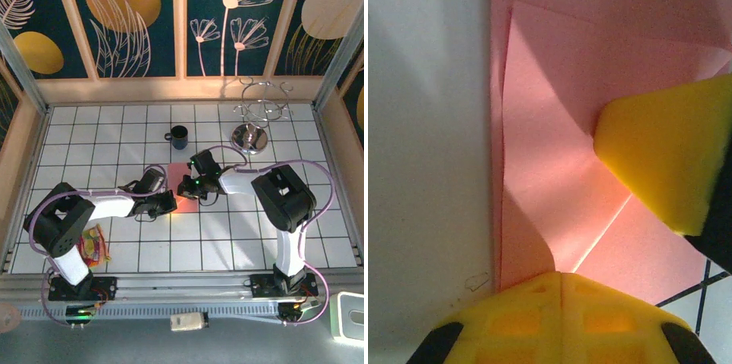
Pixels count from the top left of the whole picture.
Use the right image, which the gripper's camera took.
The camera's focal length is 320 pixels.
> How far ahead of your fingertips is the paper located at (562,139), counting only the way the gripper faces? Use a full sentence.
The paper located at (562,139) lies ahead of the gripper tips, along the gripper axis, by 0.5 in.
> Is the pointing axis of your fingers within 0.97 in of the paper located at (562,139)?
No.
